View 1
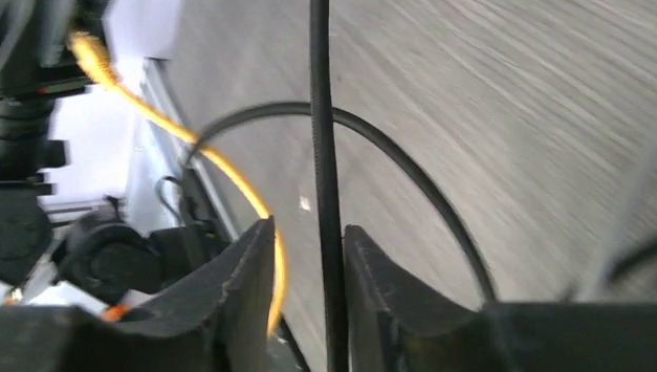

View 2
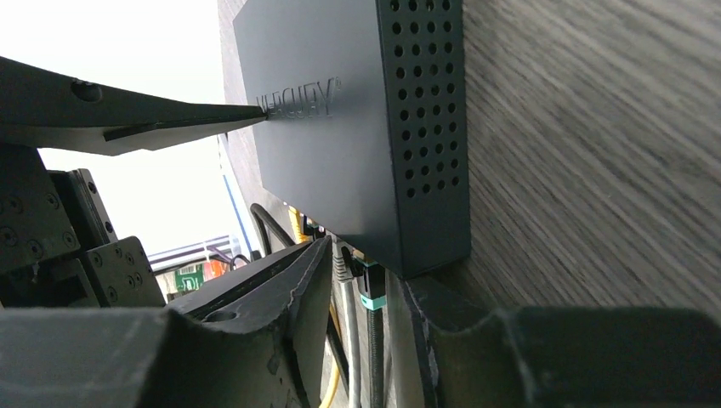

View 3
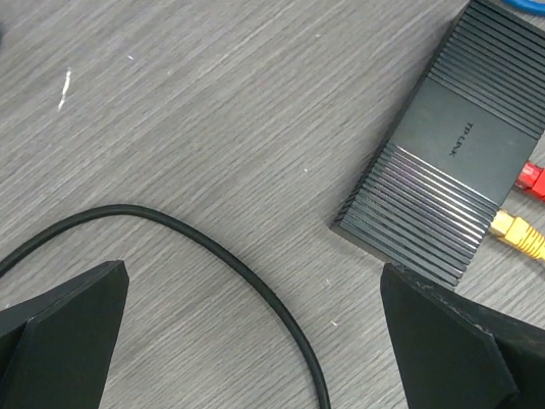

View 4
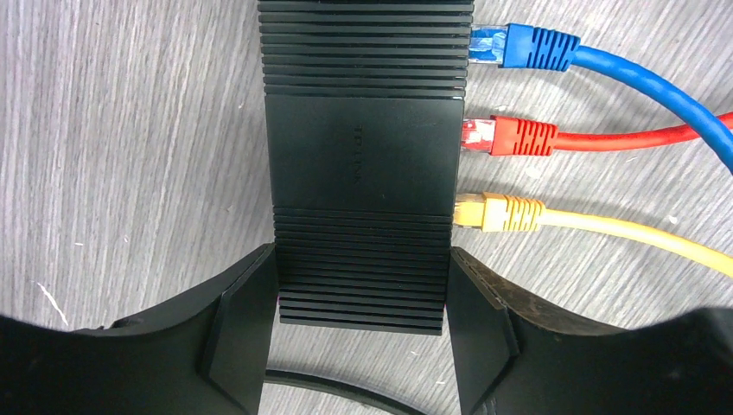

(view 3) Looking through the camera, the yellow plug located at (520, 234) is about 22.6 centimetres away.
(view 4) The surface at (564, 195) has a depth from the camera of 15.3 centimetres.
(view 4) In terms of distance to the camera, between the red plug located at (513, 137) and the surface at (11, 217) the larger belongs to the surface at (11, 217).
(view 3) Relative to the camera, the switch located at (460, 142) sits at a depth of 22.2 centimetres.
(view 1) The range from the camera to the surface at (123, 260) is 39.2 centimetres.
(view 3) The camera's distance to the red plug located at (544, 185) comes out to 23.0 centimetres.
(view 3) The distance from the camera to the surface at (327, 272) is 24.2 centimetres.
